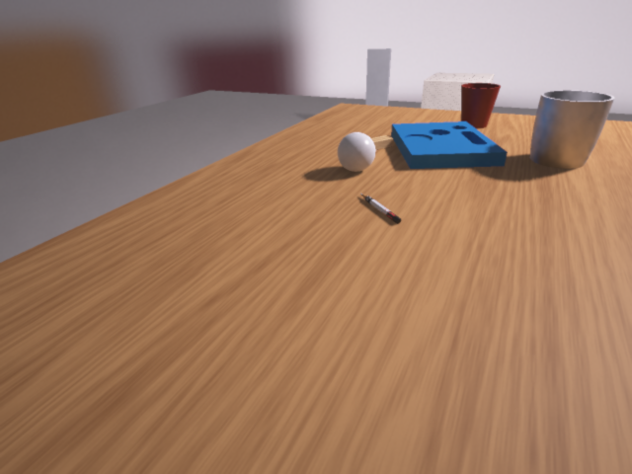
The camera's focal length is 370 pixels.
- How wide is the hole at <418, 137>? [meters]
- 0.047 m.
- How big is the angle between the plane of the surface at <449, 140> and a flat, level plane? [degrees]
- 2 degrees.
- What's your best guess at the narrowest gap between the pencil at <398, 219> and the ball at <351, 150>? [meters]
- 0.069 m.
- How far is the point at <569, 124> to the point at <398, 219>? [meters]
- 0.301 m.
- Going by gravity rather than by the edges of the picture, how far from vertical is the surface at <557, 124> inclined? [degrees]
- 2 degrees.
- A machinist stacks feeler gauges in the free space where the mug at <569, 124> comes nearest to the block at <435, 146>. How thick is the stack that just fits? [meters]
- 0.046 m.
